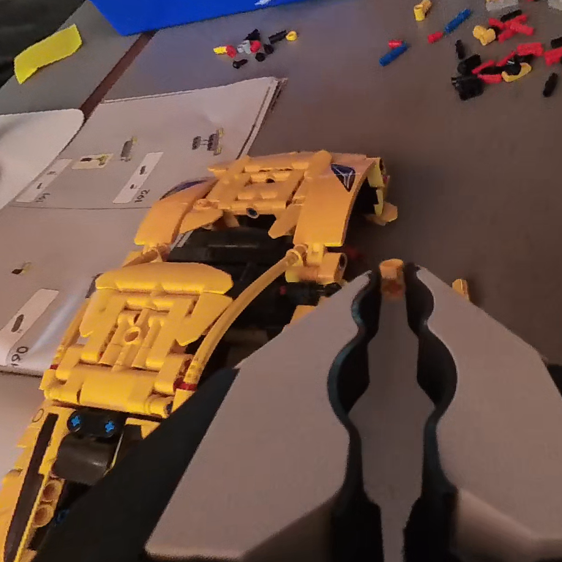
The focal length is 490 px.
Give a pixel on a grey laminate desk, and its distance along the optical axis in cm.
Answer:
[545, 177], 23.7 cm

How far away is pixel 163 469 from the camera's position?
0.079 metres

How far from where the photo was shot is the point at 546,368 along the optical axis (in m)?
0.084

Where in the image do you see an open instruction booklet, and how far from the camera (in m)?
(80, 203), 0.410 m

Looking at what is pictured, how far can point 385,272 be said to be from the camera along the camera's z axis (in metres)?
0.141

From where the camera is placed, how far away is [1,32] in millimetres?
3166
